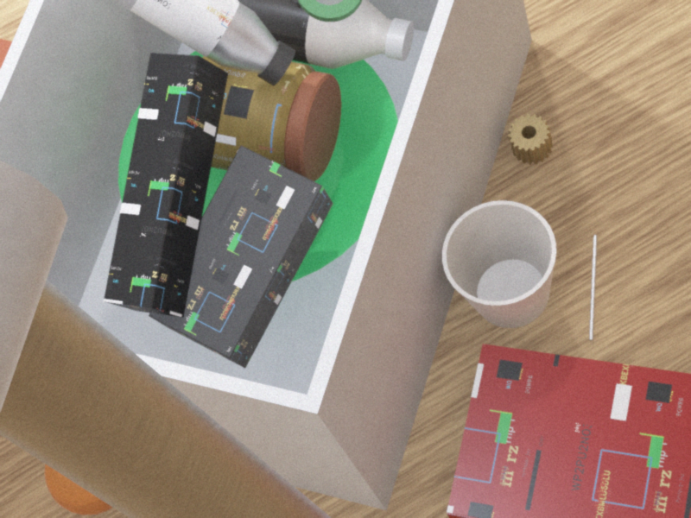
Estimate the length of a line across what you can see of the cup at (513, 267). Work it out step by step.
Physical span ≈ 8.9 cm
Edges: (462, 216), (547, 301)
Apparent span = √((547 - 462)² + (301 - 216)²) = 120 px
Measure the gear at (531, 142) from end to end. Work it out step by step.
Physical span ≈ 3.7 cm
Edges: (525, 117), (536, 163)
Apparent span = √((536 - 525)² + (163 - 117)²) = 47 px
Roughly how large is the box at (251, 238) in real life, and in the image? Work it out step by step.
Physical span ≈ 13.5 cm
Edges: (196, 342), (289, 169)
Apparent span = √((289 - 196)² + (342 - 169)²) = 196 px
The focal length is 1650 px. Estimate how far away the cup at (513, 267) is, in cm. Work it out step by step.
Distance from the camera = focal length · physical span / apparent span = 1650 · 8.9 / 120 = 122.4 cm
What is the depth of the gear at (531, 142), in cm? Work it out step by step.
Distance from the camera = focal length · physical span / apparent span = 1650 · 3.7 / 47 = 129.9 cm
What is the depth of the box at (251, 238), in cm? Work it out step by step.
Distance from the camera = focal length · physical span / apparent span = 1650 · 13.5 / 196 = 113.6 cm
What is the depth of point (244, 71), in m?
1.20
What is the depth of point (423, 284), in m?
1.16
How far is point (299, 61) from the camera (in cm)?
124.8
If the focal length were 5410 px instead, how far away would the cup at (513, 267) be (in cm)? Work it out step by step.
Distance from the camera = focal length · physical span / apparent span = 5410 · 8.9 / 120 = 401.2 cm
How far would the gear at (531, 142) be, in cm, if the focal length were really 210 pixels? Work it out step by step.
Distance from the camera = focal length · physical span / apparent span = 210 · 3.7 / 47 = 16.5 cm
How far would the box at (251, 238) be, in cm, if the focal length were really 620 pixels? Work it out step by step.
Distance from the camera = focal length · physical span / apparent span = 620 · 13.5 / 196 = 42.7 cm
